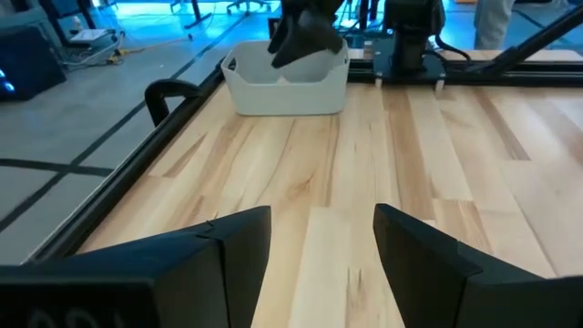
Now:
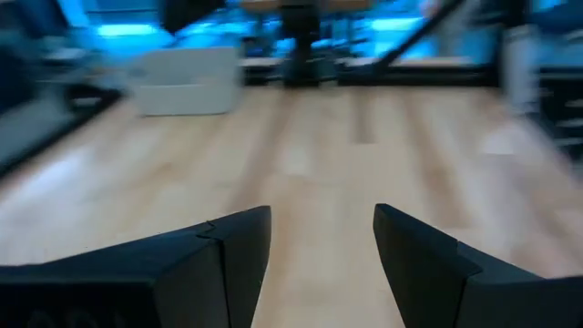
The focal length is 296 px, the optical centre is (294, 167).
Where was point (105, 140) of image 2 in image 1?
[212, 146]
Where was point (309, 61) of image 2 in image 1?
[416, 57]
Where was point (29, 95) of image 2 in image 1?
[58, 77]
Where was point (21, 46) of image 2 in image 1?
[49, 28]
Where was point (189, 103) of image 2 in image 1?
[296, 103]
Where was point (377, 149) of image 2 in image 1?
[535, 167]
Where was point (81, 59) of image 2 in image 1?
[106, 40]
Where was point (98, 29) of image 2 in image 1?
[120, 9]
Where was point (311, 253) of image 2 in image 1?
hidden
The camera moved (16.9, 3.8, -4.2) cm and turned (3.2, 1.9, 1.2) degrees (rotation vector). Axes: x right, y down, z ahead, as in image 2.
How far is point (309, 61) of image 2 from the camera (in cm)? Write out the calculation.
Match in image 1: (416, 57)
Lens distortion: small
Without the rotation = (416, 57) rotated by (-3.2, -1.9, -1.2) degrees = (400, 74)
Disparity in x = 400 - 309 = 91 px
Pixels from centre = 400 - 294 = 106 px
Depth = (focal length * move right - pixels from centre * move ahead) / disparity = (296 * 16.9 - 106 * (-4.2)) / 91 = (5002.4 - (-445.2)) / 91 = 5447.6 / 91 = 59.9 cm
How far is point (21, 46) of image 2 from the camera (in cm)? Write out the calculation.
Match in image 1: (49, 28)
Lens distortion: small
Without the rotation = (49, 28) rotated by (-3.2, -1.9, -1.2) degrees = (35, 49)
Disparity in x = 35 - 21 = 14 px
Pixels from centre = 35 - 294 = -259 px
Depth = (focal length * move right - pixels from centre * move ahead) / disparity = (296 * 16.9 - (-259) * (-4.2)) / 14 = (5002.4 - 1087.8) / 14 = 3914.6 / 14 = 279.6 cm
